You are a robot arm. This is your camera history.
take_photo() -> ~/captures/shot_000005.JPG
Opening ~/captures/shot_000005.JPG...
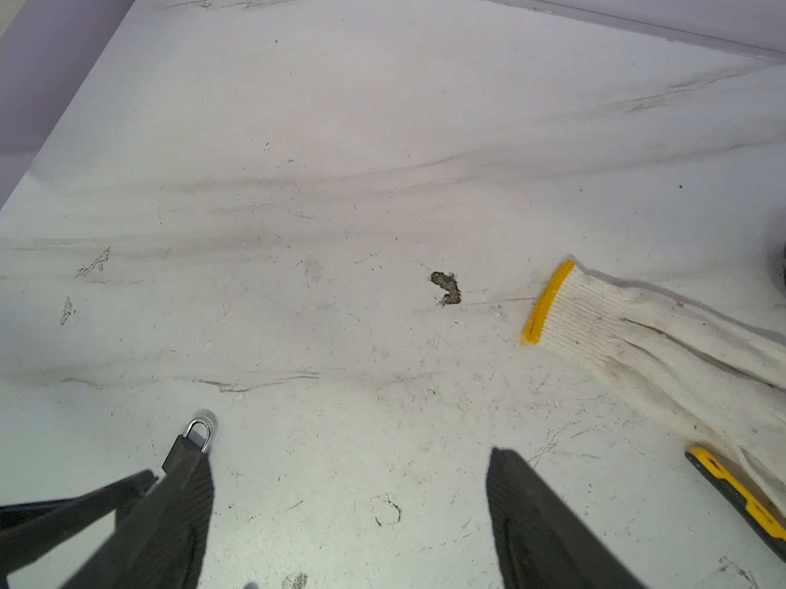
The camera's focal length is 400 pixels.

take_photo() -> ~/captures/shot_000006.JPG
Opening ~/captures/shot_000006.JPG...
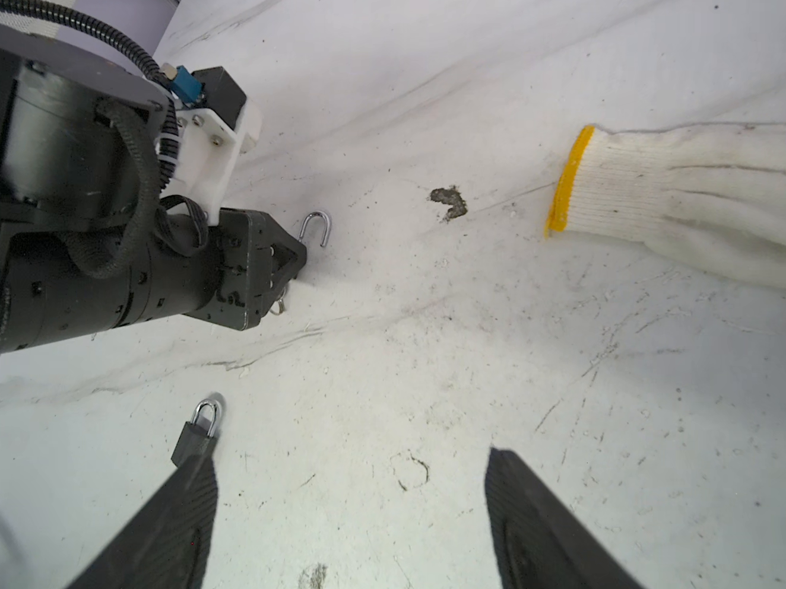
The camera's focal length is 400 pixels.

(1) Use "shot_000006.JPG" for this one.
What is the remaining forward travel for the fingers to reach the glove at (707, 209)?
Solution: 12.7 cm
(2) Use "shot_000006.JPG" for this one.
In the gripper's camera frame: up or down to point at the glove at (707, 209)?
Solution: Up
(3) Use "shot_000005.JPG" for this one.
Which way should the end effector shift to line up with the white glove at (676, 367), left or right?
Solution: Right
